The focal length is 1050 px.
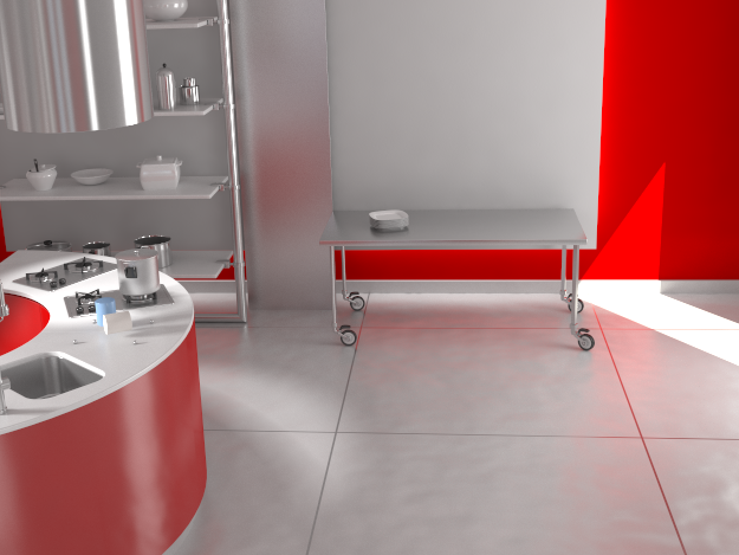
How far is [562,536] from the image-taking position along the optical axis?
171 inches

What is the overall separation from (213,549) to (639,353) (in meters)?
3.01

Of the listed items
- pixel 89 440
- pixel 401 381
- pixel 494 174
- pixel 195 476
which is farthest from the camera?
pixel 494 174

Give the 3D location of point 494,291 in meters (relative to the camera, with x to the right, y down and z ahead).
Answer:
(0.86, 0.10, 7.30)

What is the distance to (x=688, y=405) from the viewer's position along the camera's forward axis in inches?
217

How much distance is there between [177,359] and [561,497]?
1799mm

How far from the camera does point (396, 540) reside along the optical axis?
14.2 feet

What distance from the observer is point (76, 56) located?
4.21 meters

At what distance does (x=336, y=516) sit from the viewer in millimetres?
4527

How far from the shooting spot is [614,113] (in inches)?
271

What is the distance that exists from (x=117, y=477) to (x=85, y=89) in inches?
62.7

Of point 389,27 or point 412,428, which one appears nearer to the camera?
point 412,428

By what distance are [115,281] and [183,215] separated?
85.2 inches

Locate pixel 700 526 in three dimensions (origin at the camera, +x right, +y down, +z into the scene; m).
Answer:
(1.37, 1.03, 4.41)

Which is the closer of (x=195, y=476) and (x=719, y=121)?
(x=195, y=476)

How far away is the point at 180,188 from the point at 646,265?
124 inches

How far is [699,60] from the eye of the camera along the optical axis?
22.1 feet

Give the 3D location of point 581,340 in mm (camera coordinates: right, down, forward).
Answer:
(1246, 369, 6249)

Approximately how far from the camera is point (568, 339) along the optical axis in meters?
6.45

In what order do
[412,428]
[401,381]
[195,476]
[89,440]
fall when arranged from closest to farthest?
[89,440] < [195,476] < [412,428] < [401,381]

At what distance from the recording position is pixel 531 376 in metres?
5.91

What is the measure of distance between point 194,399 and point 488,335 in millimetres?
2628
